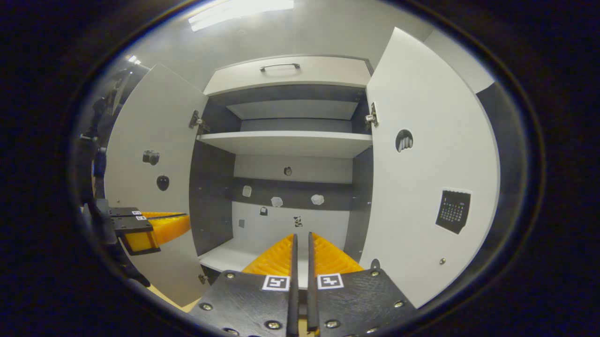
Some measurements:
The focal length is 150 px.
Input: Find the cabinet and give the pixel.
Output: (290, 187)
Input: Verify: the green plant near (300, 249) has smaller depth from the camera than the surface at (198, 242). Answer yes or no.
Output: I can't spot any green plant.
